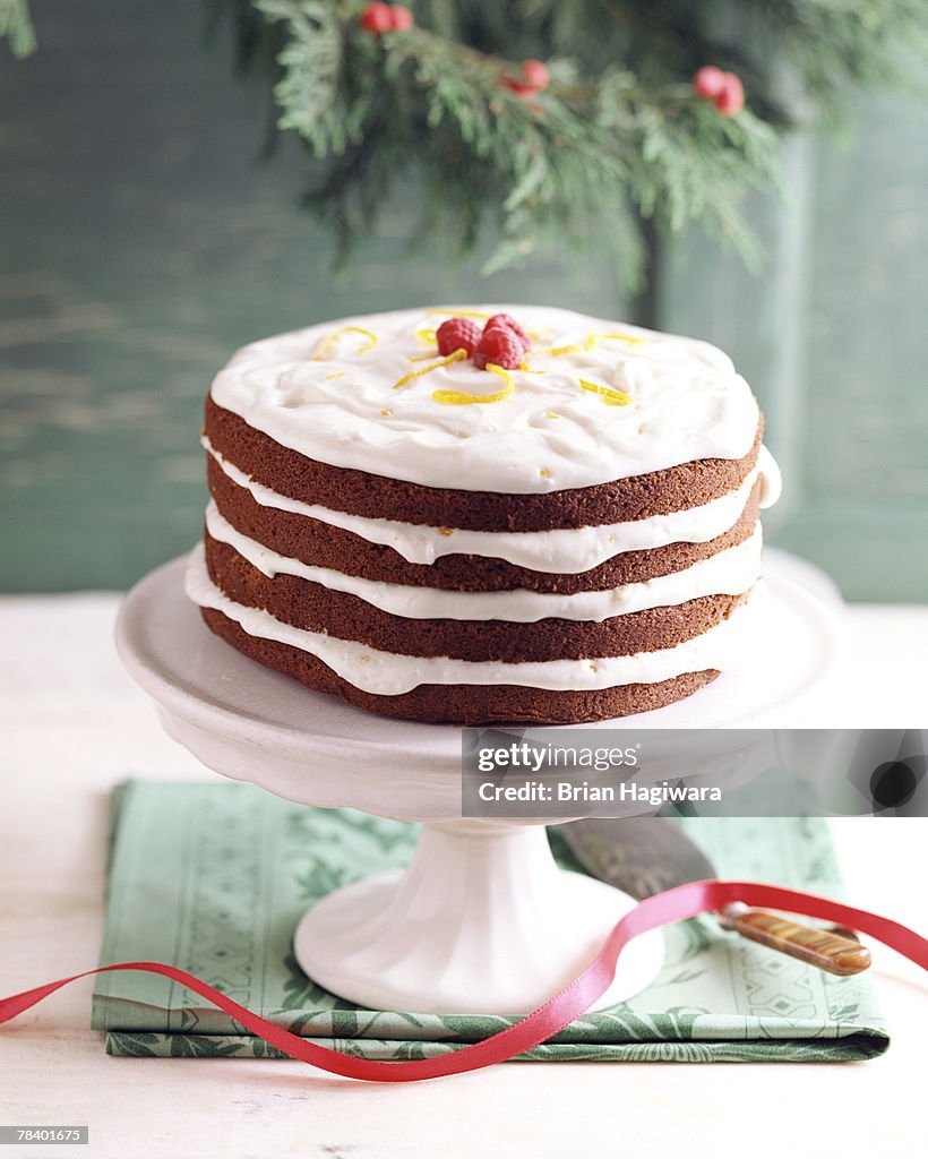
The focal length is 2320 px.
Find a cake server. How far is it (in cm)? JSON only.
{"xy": [684, 861], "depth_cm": 96.6}
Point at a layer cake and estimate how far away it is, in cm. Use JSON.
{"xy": [484, 515], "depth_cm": 76.5}
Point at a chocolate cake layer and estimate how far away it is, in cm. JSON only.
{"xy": [470, 503], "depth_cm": 76.5}
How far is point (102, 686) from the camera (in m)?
1.233
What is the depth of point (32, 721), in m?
1.149
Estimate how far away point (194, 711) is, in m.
0.800
